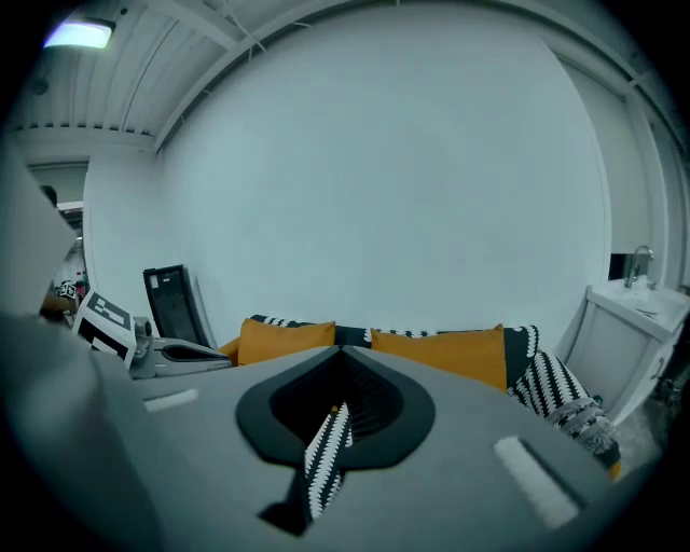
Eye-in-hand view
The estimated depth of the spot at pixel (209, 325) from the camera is one hundred twenty-four centimetres.
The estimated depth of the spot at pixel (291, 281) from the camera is seventy-nine centimetres.
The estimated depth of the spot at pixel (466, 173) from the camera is forty-six centimetres.
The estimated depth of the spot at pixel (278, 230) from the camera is seventy-six centimetres.
